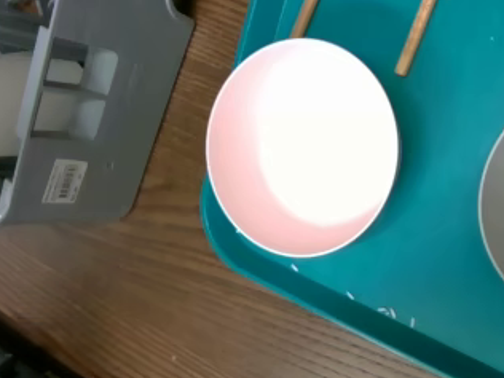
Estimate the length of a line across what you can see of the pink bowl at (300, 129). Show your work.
Physical size ≈ 11.9 cm
Edges: (302, 39), (302, 255)
Size in pixels = 255 - 39 = 216 px
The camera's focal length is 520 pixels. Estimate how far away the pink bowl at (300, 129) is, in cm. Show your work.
Distance = focal length × physical size / size in pixels = 520 × 11.9 / 216 = 28.6 cm
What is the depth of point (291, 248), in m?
0.303
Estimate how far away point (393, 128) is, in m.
0.264
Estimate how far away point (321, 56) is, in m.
0.278
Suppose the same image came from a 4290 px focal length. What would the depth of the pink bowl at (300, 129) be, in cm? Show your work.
Distance = focal length × physical size / size in pixels = 4290 × 11.9 / 216 = 236.3 cm
